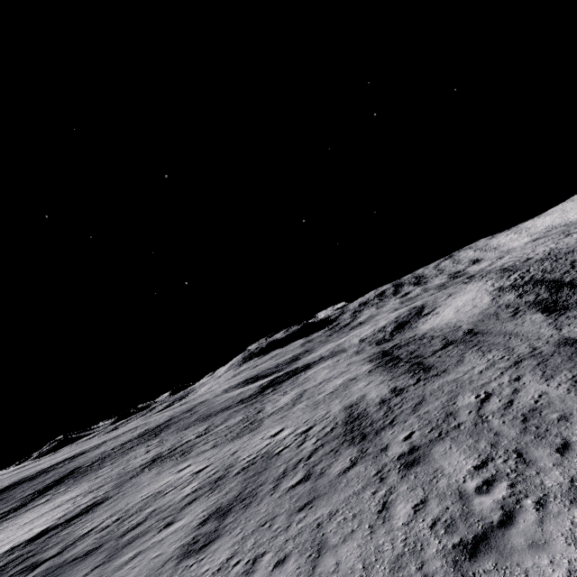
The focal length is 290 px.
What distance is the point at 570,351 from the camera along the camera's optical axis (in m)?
13.7

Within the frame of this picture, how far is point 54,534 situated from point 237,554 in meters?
19.2

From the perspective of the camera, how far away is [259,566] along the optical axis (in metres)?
8.13

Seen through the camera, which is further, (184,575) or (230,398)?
(230,398)

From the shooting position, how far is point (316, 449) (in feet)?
48.4

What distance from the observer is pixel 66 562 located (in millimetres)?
14180

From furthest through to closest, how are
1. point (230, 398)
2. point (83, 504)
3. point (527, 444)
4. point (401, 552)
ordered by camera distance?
point (230, 398) > point (83, 504) > point (527, 444) > point (401, 552)

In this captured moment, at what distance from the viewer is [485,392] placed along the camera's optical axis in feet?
42.8

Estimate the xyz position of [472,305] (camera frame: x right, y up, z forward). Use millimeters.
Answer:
(23186, -2098, 36281)

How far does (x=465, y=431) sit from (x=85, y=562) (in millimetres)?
17672

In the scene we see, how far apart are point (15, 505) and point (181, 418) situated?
1959 centimetres

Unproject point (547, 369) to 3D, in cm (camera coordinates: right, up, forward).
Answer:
(1146, -357, 1275)

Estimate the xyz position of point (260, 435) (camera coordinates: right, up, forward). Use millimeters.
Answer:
(-2130, -10989, 21641)

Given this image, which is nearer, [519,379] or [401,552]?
[401,552]

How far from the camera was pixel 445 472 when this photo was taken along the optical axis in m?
8.79

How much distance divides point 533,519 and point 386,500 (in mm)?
3711

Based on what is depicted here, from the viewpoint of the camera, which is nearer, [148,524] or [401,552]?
[401,552]

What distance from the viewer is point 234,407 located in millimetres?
38250

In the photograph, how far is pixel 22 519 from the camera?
26.8 meters

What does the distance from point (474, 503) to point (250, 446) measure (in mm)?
15753

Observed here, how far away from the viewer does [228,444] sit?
74.4 feet

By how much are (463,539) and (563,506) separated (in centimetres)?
220

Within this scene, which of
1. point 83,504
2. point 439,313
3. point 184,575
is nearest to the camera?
point 184,575
